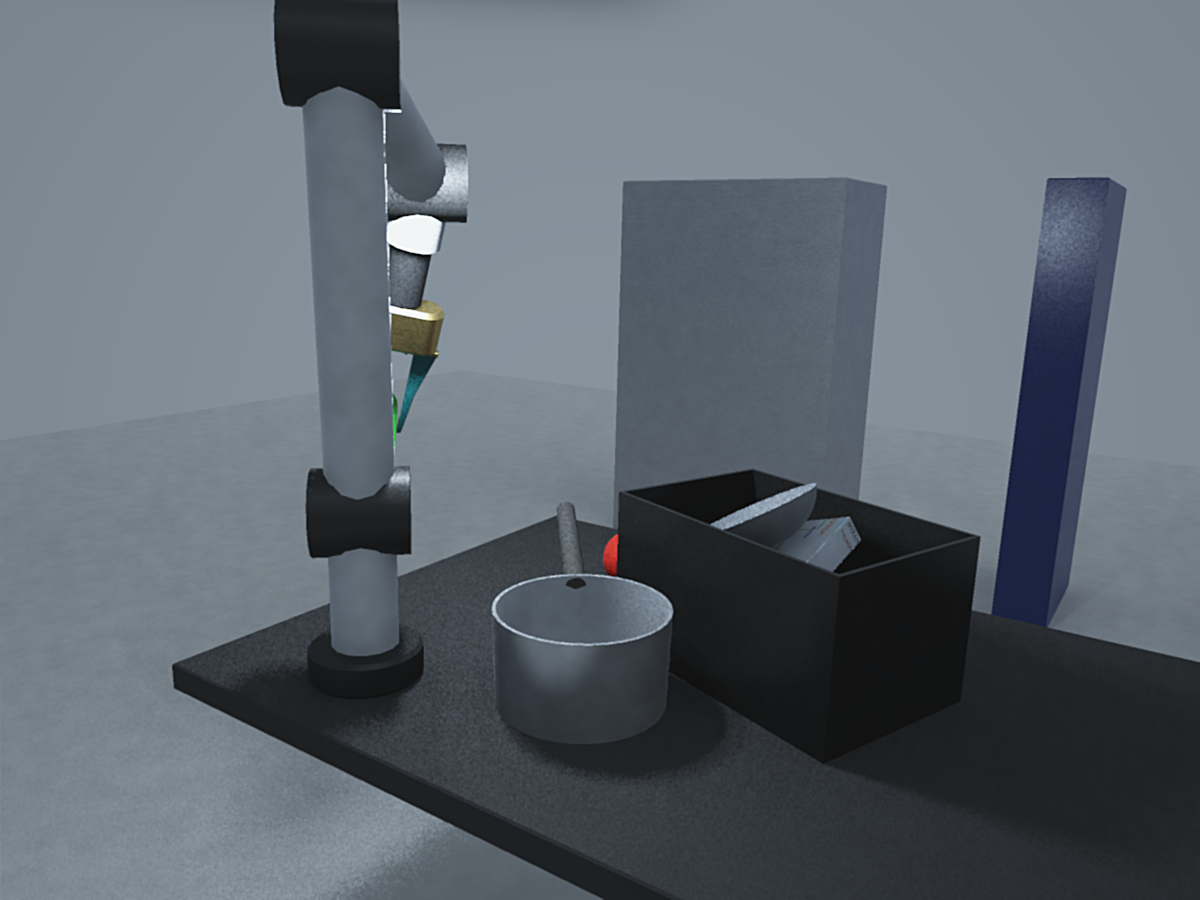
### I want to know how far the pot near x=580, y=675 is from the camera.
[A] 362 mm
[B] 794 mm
B

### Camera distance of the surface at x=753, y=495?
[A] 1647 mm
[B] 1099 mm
B

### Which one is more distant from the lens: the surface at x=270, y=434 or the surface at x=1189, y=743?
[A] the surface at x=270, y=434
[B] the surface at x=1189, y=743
A

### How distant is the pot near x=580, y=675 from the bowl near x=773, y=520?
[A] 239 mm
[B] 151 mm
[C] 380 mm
A

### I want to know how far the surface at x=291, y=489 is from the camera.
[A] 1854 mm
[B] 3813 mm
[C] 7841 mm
B

